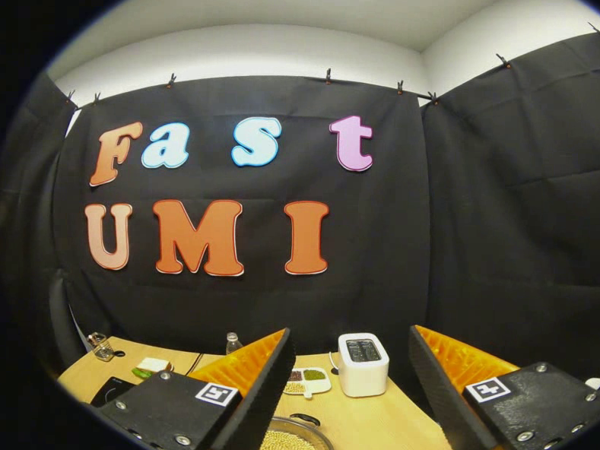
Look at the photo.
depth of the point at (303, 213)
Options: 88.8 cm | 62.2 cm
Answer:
88.8 cm
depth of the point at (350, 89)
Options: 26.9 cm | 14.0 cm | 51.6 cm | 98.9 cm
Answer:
98.9 cm
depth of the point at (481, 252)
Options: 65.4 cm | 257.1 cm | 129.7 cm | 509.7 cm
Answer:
65.4 cm
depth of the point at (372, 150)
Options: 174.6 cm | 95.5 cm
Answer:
95.5 cm
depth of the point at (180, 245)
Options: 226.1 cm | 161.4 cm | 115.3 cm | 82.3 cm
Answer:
82.3 cm
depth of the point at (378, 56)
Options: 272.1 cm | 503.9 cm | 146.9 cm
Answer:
146.9 cm
